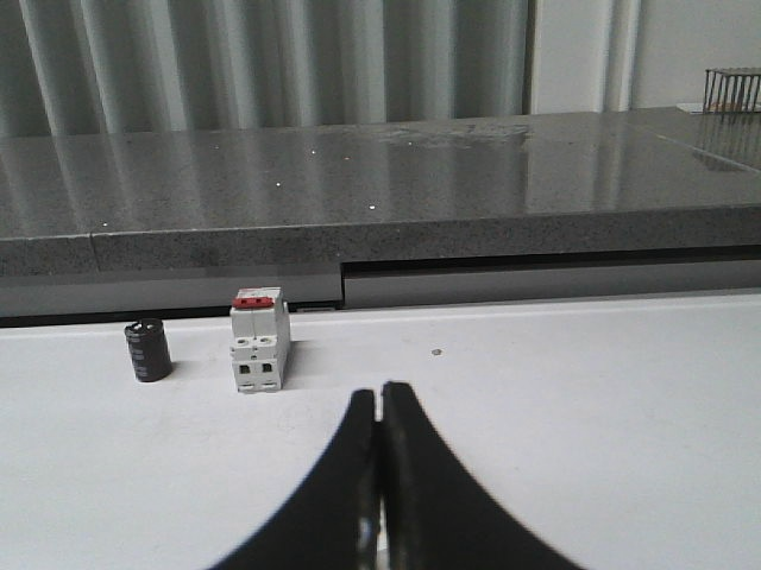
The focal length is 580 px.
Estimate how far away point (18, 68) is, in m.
1.055
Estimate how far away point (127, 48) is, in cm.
104.8
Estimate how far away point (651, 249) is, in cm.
58.1
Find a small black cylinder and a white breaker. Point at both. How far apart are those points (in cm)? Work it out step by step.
Small black cylinder: at (146, 341), depth ≈ 47.7 cm
White breaker: at (259, 320), depth ≈ 45.7 cm
Difference across the image ≈ 9.7 cm
Depth difference = 47.7 − 45.7 = 2.0 cm
Total distance = √(difference across the image² + depth difference²) = √(9.7² + 2.0²) = 9.9 cm
